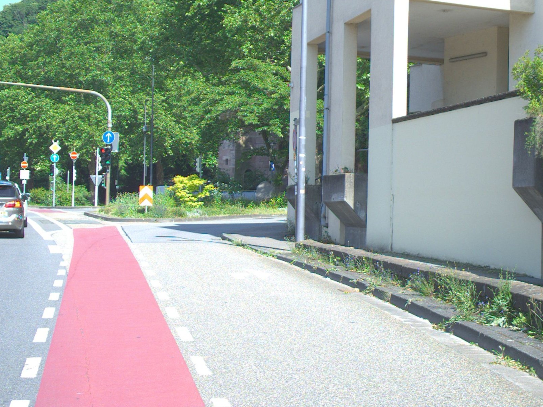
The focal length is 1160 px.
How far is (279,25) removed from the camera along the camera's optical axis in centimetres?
6000

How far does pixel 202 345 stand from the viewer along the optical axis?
11152mm

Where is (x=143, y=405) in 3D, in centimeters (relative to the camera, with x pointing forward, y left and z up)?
(815, 90, -140)

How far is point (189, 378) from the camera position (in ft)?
29.9

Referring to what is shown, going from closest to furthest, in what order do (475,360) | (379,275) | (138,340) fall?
(475,360)
(138,340)
(379,275)

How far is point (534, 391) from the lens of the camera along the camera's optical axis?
8857 millimetres

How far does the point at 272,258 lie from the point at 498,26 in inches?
350

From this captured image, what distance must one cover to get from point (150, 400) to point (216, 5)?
5708cm

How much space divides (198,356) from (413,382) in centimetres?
221

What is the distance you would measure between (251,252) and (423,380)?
55.4 feet

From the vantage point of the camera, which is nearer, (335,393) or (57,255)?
(335,393)

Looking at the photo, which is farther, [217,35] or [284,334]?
[217,35]

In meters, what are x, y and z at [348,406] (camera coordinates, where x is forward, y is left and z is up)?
(8.14, -0.54, -1.41)

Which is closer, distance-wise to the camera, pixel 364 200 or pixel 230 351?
pixel 230 351

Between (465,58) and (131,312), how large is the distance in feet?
60.3

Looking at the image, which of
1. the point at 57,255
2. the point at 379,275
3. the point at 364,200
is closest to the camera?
the point at 379,275

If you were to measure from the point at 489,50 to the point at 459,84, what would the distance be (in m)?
1.50

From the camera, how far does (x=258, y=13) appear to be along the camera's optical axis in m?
59.9

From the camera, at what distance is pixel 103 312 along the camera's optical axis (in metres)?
13.9

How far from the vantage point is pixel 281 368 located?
32.2ft

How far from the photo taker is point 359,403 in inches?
323

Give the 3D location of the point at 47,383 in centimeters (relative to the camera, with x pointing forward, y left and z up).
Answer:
(901, 173, -139)

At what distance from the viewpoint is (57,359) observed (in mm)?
10164
